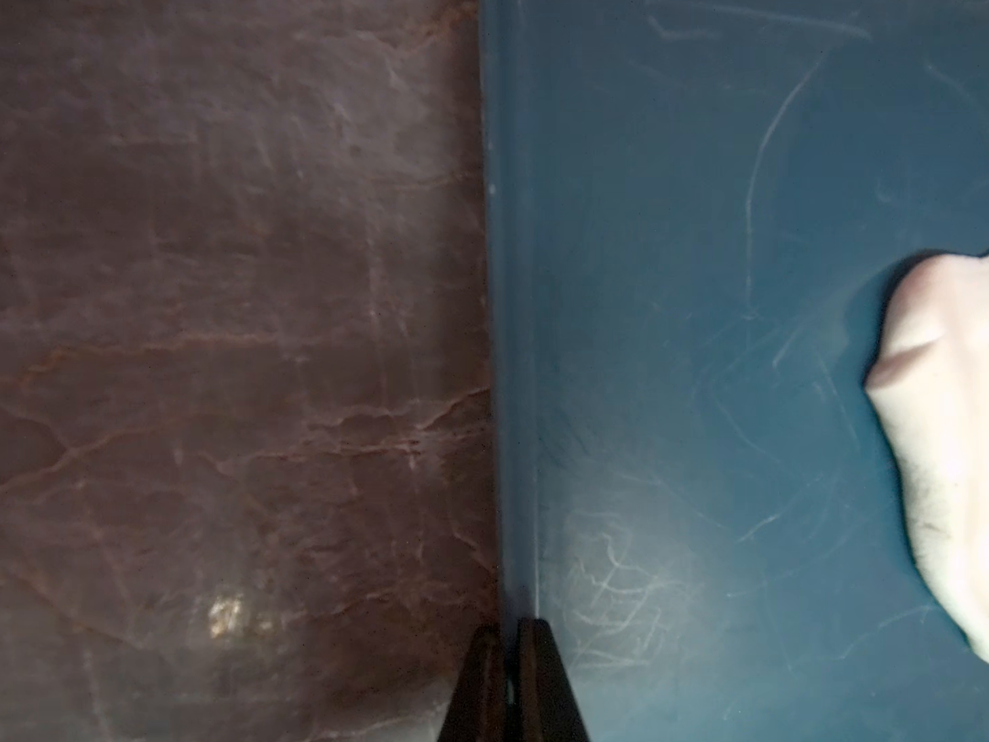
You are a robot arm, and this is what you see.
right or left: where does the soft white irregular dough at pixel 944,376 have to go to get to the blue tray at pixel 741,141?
left

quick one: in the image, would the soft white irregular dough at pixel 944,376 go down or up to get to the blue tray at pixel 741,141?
up

